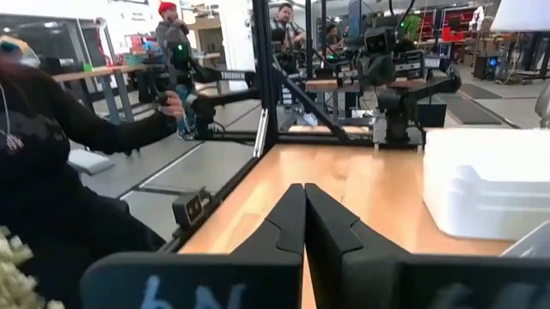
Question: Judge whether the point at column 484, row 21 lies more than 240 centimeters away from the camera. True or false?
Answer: true

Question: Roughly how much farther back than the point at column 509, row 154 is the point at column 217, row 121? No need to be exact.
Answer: 52 centimeters

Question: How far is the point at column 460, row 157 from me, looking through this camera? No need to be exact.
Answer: 49 centimeters

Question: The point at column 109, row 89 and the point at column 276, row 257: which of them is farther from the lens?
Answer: the point at column 109, row 89

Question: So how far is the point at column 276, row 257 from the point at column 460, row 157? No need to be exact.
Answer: 55 centimeters

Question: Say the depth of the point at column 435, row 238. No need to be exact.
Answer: 42 centimeters

